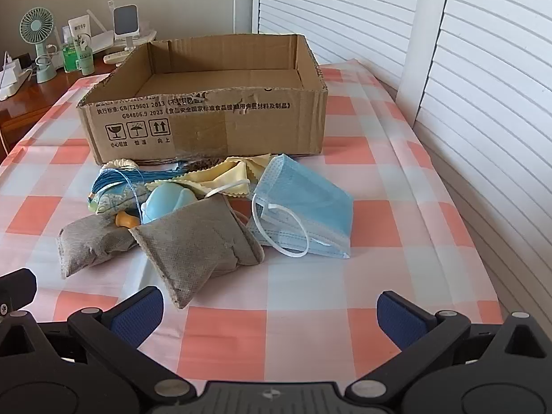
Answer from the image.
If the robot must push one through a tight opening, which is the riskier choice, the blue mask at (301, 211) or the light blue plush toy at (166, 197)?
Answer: The blue mask.
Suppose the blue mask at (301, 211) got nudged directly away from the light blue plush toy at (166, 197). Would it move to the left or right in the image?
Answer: Right.
